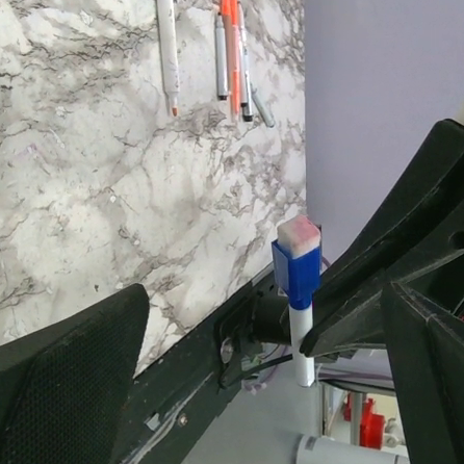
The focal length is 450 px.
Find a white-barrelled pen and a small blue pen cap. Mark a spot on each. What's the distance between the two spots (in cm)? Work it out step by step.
White-barrelled pen: pixel (169, 58), depth ~ 37.4 cm
Small blue pen cap: pixel (298, 272), depth ~ 15.1 cm
Difference across the image ~ 18.9 cm
Depth difference = 37.4 - 15.1 = 22.3 cm
Total distance = sqrt(difference across the image**2 + depth difference**2) = sqrt(18.9**2 + 22.3**2) = 29.2 cm
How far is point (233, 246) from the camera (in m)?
0.539
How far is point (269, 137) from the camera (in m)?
0.621
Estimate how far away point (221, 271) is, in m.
0.511
